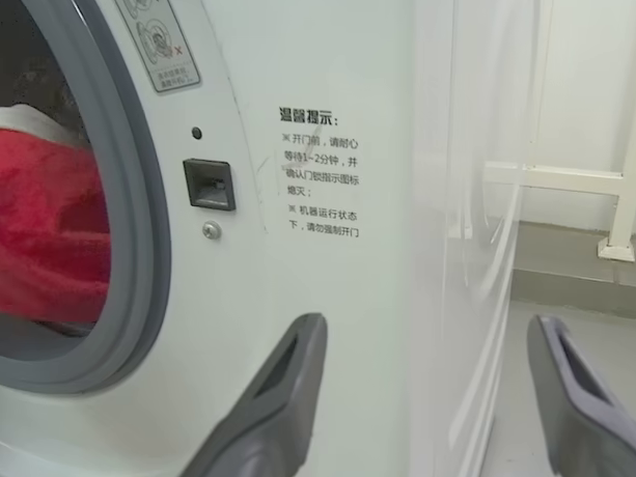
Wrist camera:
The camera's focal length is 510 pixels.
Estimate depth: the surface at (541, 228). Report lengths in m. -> 1.15 metres
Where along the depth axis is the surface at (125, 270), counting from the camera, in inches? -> 11 inches
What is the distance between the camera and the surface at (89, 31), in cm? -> 24 centimetres
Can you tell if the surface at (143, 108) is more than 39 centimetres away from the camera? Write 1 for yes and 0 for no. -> 0
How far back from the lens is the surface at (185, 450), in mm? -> 332 millimetres
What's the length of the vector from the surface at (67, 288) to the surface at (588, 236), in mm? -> 1084 millimetres
